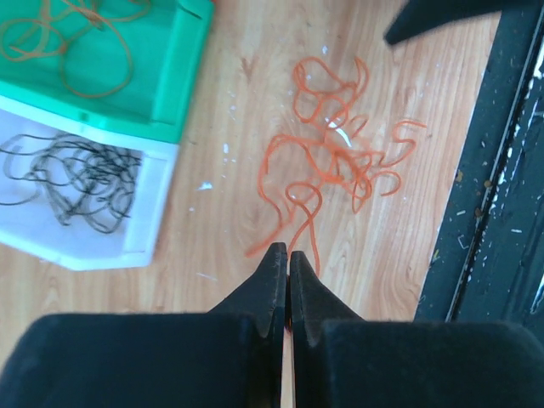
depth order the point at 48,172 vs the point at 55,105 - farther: The point at 48,172.
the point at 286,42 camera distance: 33 cm.
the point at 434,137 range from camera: 32 cm.
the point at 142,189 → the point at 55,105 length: 9 cm.
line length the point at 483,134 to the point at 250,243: 24 cm.
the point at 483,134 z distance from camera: 32 cm.
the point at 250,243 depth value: 37 cm.
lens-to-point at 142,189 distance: 33 cm.
